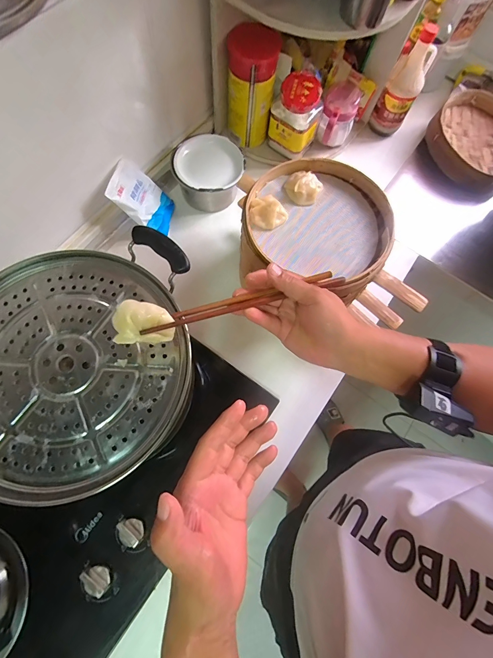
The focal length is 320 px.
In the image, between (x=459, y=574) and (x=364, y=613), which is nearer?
(x=459, y=574)

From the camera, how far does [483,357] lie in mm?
364

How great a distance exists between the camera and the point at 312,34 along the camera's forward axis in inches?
20.08

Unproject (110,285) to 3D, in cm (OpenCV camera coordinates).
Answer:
(-17.6, -5.7, 41.1)

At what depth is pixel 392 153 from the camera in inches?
33.86

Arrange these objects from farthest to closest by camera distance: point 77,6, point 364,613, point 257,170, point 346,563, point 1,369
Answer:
1. point 257,170
2. point 77,6
3. point 1,369
4. point 346,563
5. point 364,613

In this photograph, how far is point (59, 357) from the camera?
0.379 metres

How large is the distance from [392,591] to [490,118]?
1.112 meters

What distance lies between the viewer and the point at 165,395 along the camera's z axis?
373 mm

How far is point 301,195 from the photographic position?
0.546 m

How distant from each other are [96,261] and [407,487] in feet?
1.448

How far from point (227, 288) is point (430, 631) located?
1.957 ft

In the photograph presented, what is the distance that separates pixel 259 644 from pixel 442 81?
189.8 centimetres

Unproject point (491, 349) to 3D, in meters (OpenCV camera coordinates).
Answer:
(0.288, 0.025, 0.373)

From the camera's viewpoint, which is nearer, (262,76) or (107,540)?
(107,540)

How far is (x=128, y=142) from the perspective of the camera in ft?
2.174

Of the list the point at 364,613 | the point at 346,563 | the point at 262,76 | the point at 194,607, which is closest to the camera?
the point at 194,607

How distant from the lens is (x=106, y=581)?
488 mm

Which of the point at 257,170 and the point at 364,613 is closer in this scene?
the point at 364,613

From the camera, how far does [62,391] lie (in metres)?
0.368

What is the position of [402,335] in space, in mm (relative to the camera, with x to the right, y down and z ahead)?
(183, 8, 372)

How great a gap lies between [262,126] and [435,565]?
81.5cm

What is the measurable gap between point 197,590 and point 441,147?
3.190 ft
